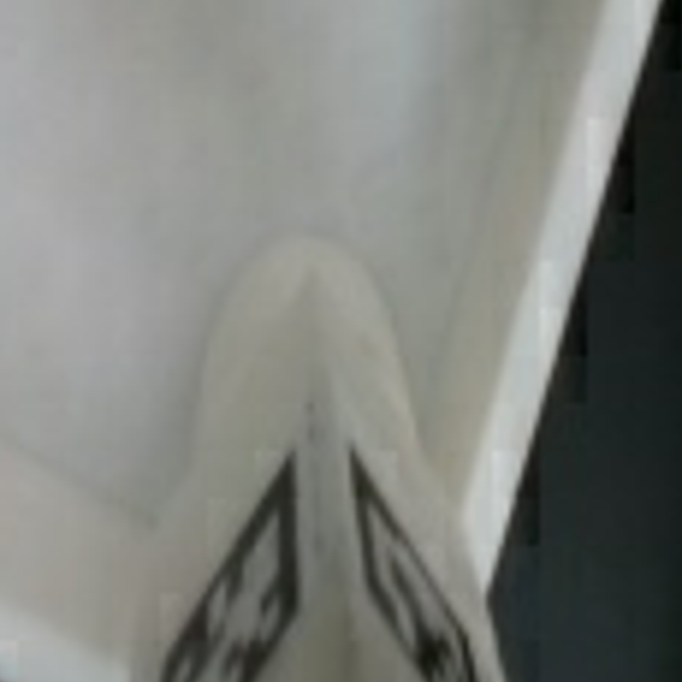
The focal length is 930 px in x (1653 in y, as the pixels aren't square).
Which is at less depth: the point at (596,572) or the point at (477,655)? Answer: The point at (477,655).
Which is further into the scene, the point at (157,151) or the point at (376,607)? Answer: The point at (157,151).
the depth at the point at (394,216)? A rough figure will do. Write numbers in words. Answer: One hundred forty-seven millimetres.
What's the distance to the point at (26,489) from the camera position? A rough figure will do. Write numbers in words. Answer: One hundred forty-five millimetres.
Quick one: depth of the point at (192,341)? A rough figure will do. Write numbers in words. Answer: One hundred forty-nine millimetres.
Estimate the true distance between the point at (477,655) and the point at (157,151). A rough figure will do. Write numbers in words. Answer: Sixty-eight millimetres.
